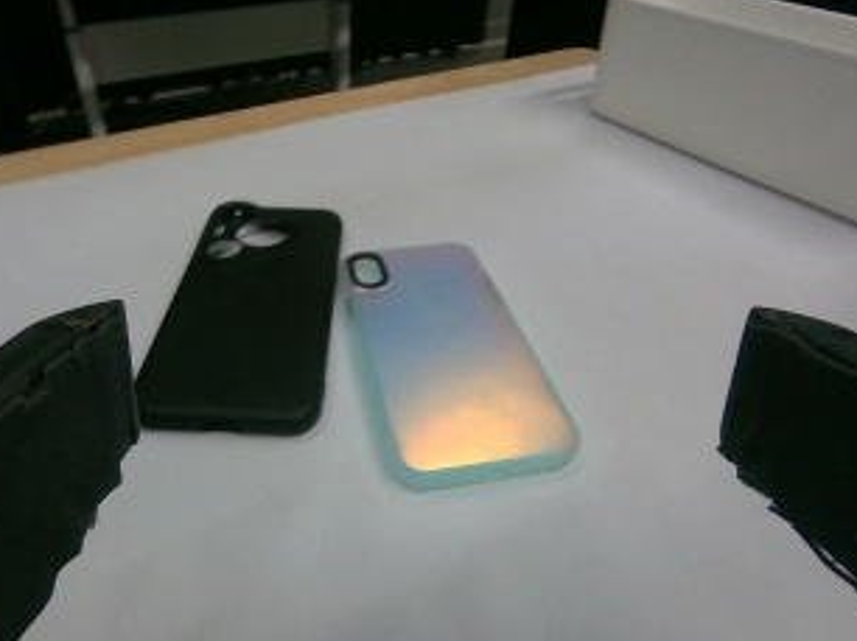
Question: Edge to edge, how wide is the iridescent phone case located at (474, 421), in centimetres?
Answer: It's about 7.6cm across.

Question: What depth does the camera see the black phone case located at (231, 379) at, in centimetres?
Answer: Estimated at 25.0cm.

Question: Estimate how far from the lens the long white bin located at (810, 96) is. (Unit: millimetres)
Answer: Looks like 371mm.

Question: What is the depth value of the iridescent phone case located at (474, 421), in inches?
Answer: Estimated at 9.5in.

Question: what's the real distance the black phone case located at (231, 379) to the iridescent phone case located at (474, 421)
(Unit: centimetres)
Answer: roughly 10.0cm

